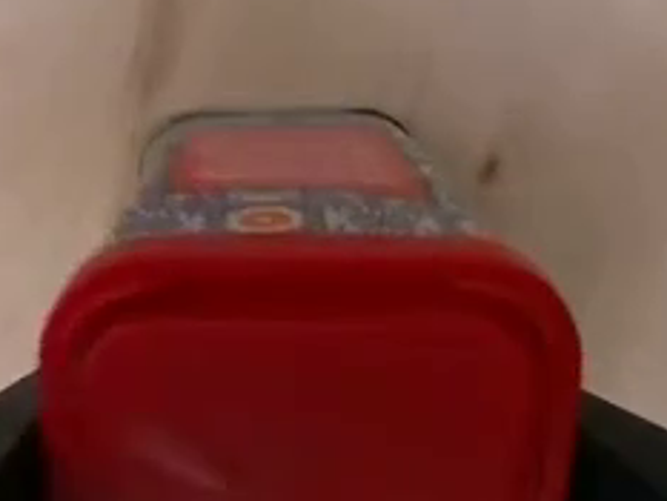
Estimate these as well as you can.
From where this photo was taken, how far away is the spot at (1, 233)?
15.1 centimeters
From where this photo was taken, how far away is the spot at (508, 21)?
14.6 centimeters
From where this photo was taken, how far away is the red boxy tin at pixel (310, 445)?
7.8 centimeters
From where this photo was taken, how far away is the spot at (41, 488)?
8.2 centimeters
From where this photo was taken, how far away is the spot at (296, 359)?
7.6 centimeters
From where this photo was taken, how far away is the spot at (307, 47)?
14.5 centimeters
